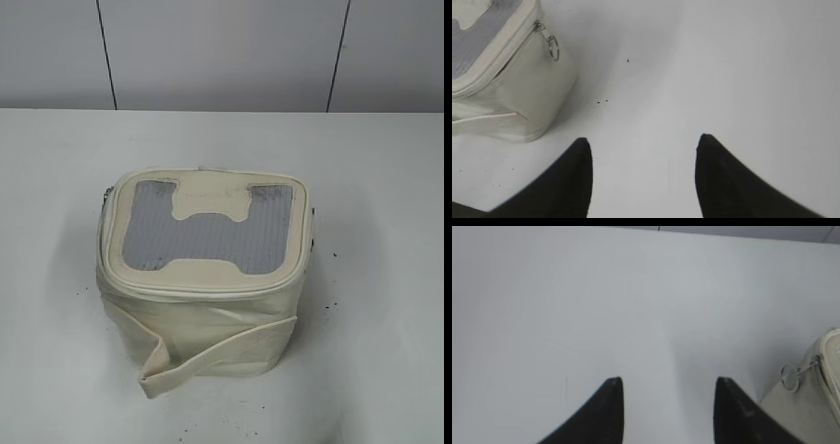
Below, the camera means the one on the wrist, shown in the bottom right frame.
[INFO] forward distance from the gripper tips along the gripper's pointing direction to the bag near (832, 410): 12.7 cm.
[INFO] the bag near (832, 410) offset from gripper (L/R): 13.9 cm to the right.
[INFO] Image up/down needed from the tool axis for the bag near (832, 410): Down.
